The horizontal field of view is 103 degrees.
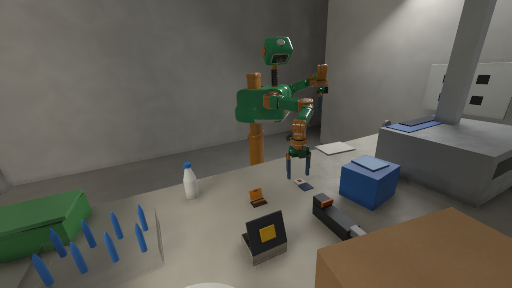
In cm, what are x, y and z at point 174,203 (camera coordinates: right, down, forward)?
(-33.7, 24.6, 85.3)

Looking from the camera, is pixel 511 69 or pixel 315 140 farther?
pixel 315 140

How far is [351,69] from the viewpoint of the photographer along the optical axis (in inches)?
104.83

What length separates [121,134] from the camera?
9.753 ft

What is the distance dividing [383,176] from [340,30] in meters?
2.629

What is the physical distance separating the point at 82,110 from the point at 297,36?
348.3cm

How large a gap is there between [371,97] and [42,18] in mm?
3877

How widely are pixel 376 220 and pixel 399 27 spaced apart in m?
2.224

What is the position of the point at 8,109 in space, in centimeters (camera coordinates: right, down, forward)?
(-289.3, -40.3, 241.1)

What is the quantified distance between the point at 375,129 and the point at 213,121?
7.844 ft

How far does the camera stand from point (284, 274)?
540 mm

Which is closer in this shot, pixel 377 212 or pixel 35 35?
pixel 377 212

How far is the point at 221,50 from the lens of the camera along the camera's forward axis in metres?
3.199

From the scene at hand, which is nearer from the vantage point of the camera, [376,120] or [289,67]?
[376,120]

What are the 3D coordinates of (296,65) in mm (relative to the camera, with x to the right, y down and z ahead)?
(751, -1456, 3827)

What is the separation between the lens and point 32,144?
8.514ft

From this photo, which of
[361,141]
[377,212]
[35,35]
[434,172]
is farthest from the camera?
[35,35]

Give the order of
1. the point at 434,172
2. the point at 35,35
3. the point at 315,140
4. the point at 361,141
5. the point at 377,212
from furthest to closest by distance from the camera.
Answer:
the point at 315,140 > the point at 35,35 > the point at 361,141 > the point at 434,172 > the point at 377,212

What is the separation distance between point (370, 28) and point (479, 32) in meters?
1.766

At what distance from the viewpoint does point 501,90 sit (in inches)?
59.91

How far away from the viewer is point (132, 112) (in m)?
2.948

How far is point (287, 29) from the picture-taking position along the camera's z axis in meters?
3.545

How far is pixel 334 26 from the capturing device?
109.14 inches
